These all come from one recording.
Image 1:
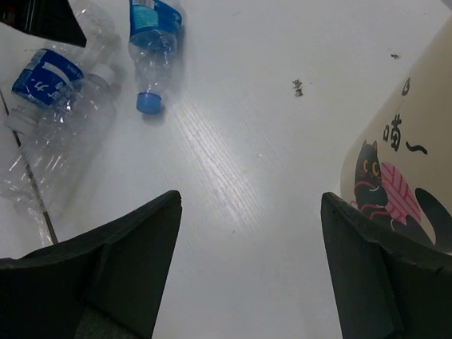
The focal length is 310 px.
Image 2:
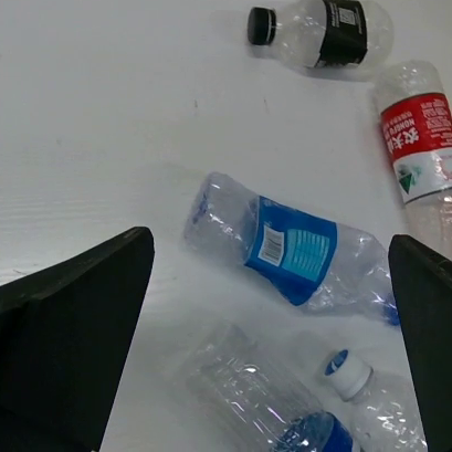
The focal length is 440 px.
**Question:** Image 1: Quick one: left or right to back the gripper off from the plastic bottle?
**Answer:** Right.

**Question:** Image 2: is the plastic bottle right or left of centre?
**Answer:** Right.

